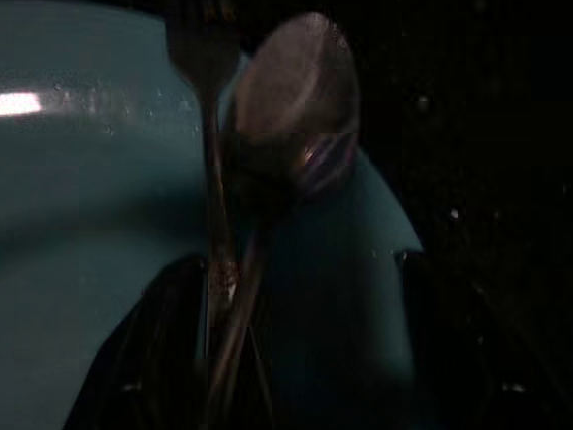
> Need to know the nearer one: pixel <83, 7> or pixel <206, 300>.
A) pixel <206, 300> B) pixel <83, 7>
A
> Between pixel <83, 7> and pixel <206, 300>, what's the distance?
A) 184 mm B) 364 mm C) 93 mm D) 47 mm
C
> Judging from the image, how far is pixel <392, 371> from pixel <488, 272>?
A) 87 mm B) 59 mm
B
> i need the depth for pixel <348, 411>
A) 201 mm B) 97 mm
B
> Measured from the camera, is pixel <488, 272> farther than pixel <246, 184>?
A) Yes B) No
A
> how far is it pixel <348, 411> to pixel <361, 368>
11 mm
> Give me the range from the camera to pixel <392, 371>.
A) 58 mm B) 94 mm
B
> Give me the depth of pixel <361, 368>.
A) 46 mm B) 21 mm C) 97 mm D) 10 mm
C
